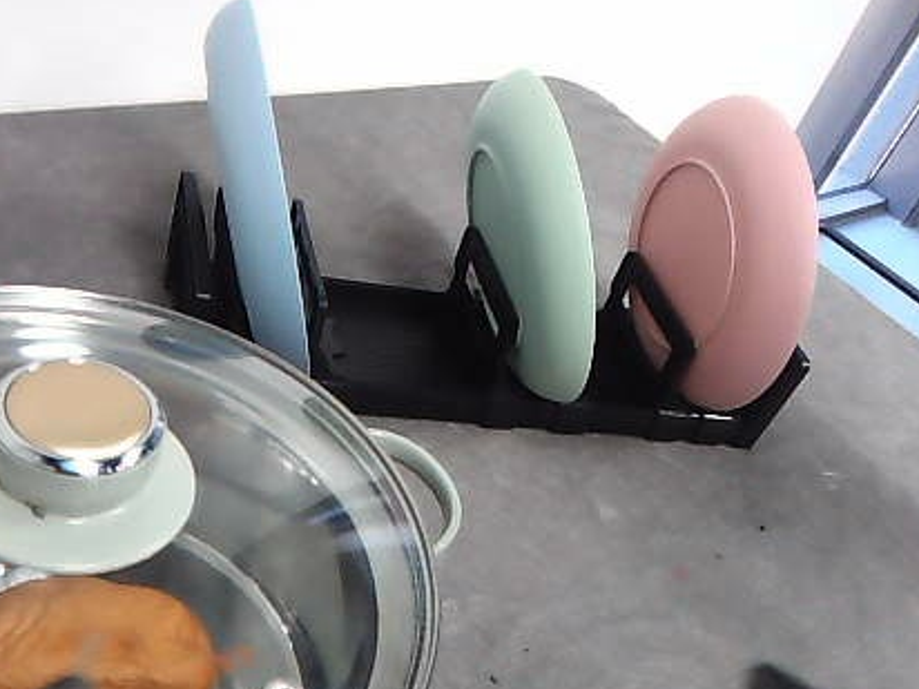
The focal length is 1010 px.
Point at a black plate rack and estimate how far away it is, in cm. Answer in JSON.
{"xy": [395, 353], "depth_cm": 66.8}
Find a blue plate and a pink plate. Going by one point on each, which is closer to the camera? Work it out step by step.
Blue plate: pixel (242, 119), depth ≈ 47.3 cm
Pink plate: pixel (723, 221), depth ≈ 60.9 cm
Compare the depths: 47.3 < 60.9
Answer: blue plate
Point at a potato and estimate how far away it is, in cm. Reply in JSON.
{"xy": [143, 649], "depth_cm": 34.4}
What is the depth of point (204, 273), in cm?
55.5
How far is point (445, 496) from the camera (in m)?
0.41
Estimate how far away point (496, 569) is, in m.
0.56
